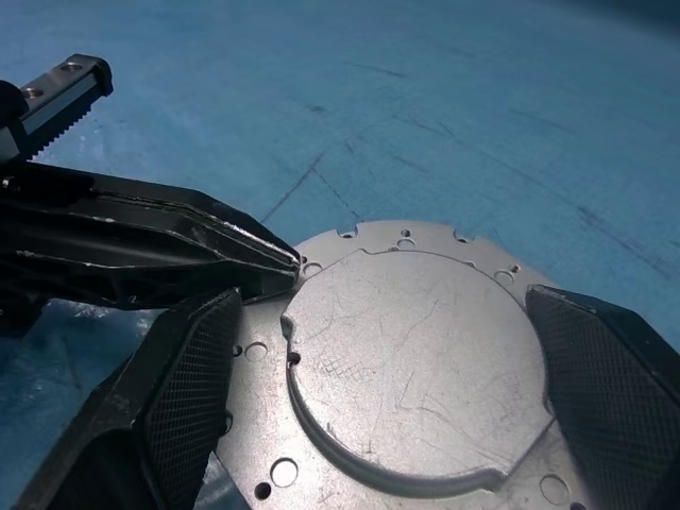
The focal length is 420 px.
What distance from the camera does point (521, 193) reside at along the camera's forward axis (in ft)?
0.602

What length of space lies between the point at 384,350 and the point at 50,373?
0.103m

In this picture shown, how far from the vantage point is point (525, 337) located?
94 mm

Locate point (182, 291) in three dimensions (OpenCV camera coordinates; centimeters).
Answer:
(-3.9, 0.8, 10.7)

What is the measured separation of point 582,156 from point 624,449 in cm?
17.3

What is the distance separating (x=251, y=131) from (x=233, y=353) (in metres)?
0.153

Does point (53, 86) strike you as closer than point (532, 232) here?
Yes

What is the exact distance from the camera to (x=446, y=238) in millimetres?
119

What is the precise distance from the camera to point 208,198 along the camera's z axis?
0.364 ft

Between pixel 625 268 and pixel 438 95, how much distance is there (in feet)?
0.461

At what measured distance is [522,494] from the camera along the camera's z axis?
0.076 metres

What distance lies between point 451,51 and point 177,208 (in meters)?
0.251

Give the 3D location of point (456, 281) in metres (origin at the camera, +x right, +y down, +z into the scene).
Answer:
(0.030, 0.005, 0.104)

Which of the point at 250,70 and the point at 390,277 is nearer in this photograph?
the point at 390,277

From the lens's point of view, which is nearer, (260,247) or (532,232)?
(260,247)

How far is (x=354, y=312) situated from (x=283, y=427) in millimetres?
29

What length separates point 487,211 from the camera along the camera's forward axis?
17.6 centimetres

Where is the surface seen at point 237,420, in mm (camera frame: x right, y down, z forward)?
(-21, 34, 87)

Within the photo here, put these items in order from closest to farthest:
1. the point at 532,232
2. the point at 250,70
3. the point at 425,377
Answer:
the point at 425,377, the point at 532,232, the point at 250,70

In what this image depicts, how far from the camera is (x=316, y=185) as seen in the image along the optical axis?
0.616 feet

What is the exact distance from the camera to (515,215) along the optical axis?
17.5 cm

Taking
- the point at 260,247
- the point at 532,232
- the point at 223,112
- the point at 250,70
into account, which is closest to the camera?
the point at 260,247

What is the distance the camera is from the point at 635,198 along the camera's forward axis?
0.593 feet
